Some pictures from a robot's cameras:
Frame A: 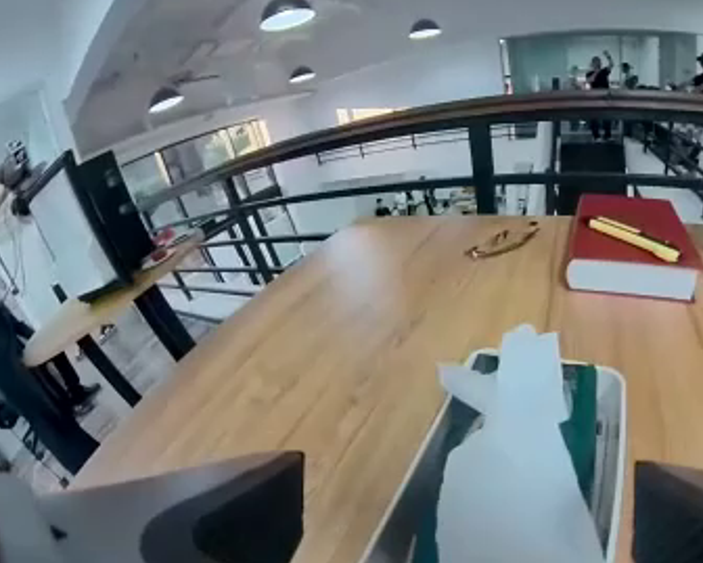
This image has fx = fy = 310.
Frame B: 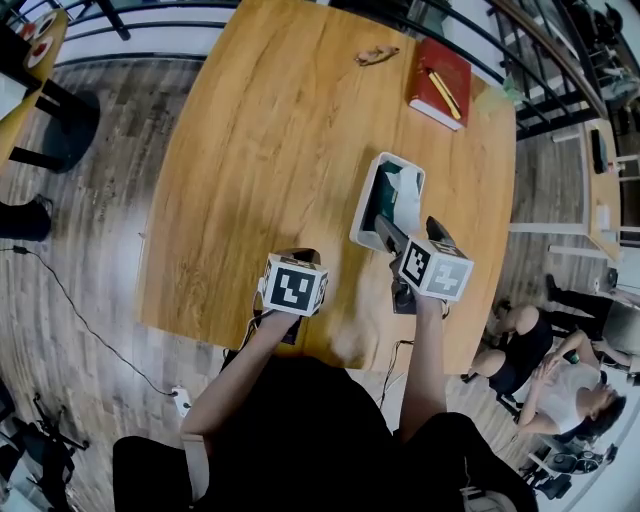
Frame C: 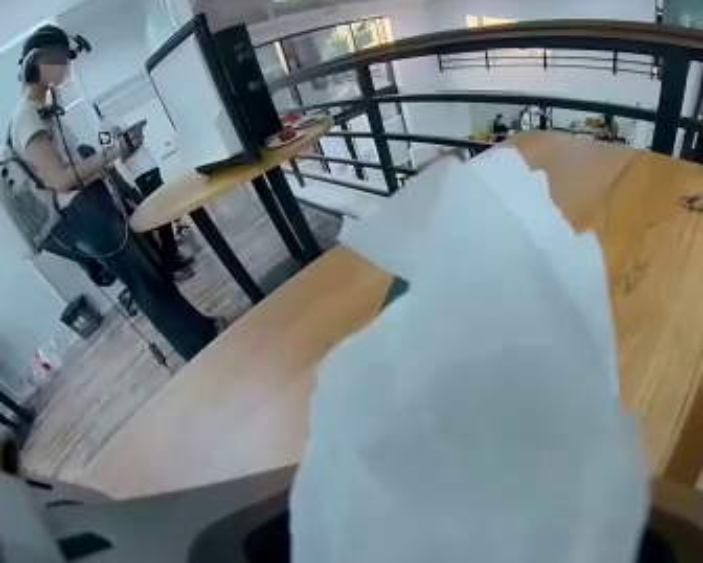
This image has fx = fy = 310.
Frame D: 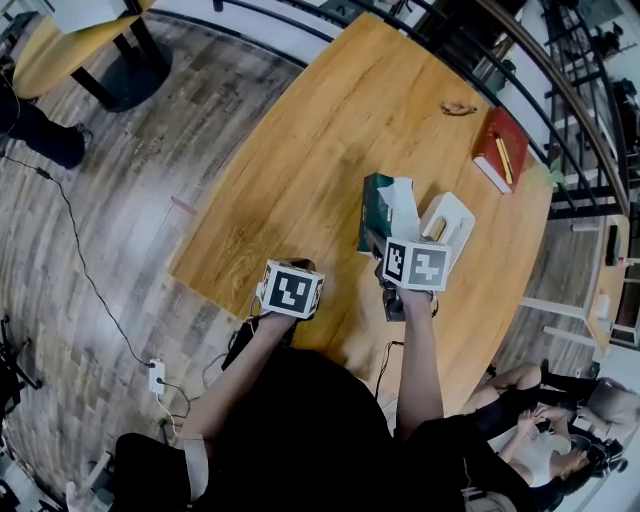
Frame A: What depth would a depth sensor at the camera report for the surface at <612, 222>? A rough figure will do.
That's 34 cm.
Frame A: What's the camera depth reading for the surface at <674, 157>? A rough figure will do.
221 cm or so.
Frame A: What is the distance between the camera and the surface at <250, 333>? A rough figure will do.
About 52 cm from the camera.
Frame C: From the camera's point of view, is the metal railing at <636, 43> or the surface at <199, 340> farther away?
The surface at <199, 340> is more distant.
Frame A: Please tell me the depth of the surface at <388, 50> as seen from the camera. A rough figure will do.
Maybe 510 cm.
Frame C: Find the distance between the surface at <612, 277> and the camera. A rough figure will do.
The surface at <612, 277> sits about 24 cm away.
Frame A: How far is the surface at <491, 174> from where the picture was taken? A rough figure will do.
Its depth is about 85 cm.
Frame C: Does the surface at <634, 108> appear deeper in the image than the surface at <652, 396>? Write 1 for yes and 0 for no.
1
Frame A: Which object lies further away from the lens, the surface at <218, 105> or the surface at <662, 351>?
Farther: the surface at <218, 105>
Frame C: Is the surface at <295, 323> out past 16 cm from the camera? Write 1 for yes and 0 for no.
1
